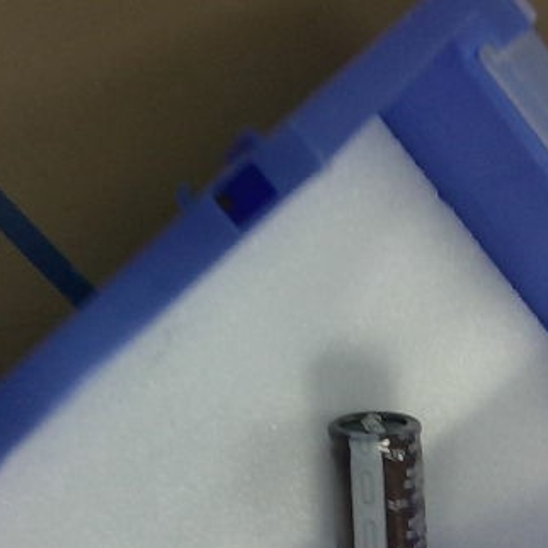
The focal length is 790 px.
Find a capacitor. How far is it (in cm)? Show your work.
Pixel: (375, 445)
Opposite edges: (337, 502), (422, 499)
Size in the image = √((422 − 337)² + (502 − 499)²) = 85 px
Real size ≈ 3.0 cm
Distance from the camera = focal length × real size ÷ size in the image = 790 × 3.0 ÷ 85 = 27.9 cm
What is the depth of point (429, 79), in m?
0.230
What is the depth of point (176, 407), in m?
0.278
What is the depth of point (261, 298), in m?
0.278
